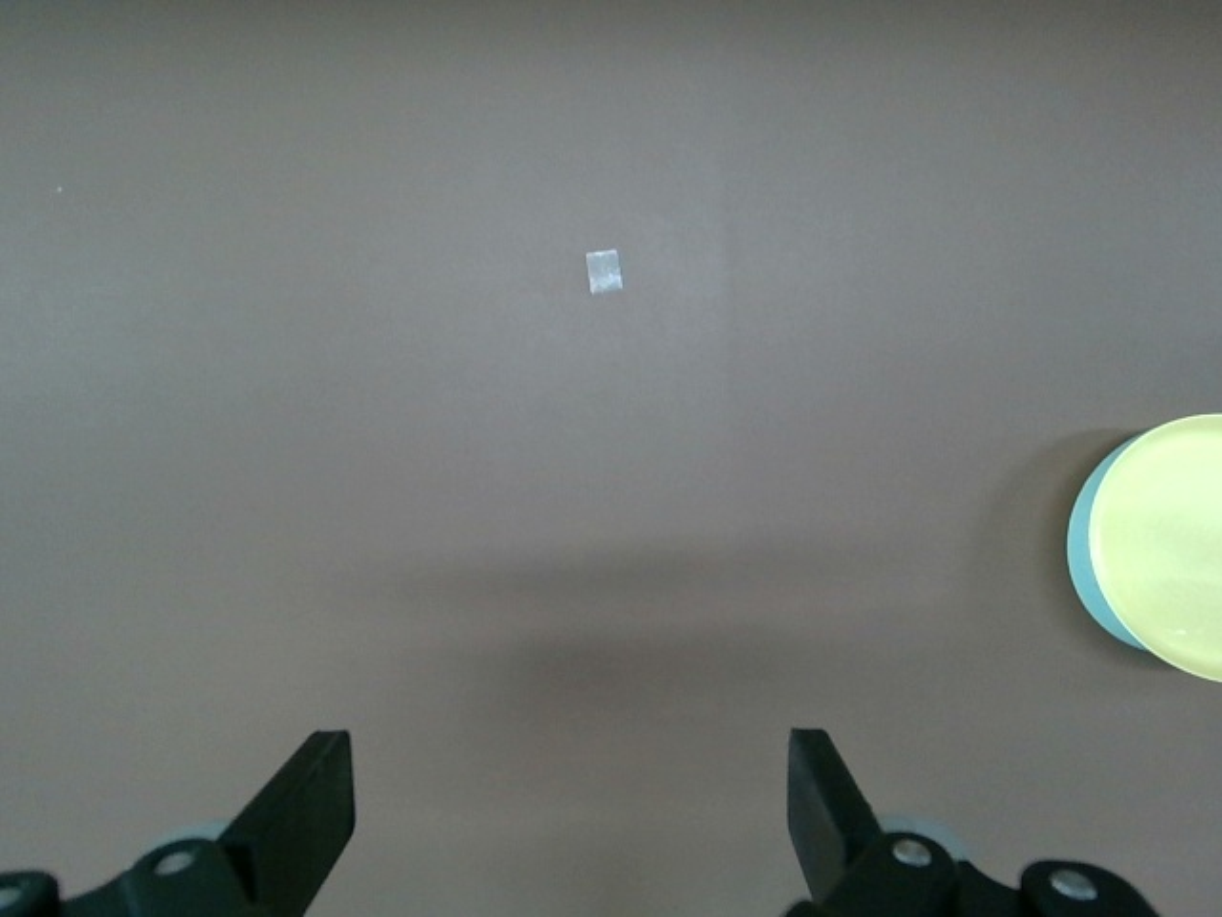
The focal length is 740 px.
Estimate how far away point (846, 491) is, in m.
0.566
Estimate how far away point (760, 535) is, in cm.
57.1
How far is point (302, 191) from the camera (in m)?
0.549
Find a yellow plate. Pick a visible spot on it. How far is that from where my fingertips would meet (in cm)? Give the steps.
Where the fingertips would meet: pixel (570, 746), depth ~ 16.4 cm
Yellow plate: pixel (1180, 545), depth ~ 55.1 cm
Ahead = object depth - fingertip depth = 55.1 - 16.4 = 38.7 cm
Right of the fingertips ~ 43.4 cm
Down from the fingertips ~ -0.3 cm
Straight-line distance = sqrt(ahead**2 + right**2 + down**2) = sqrt(38.7**2 + 43.4**2 + (-0.3)**2) = 58.1 cm
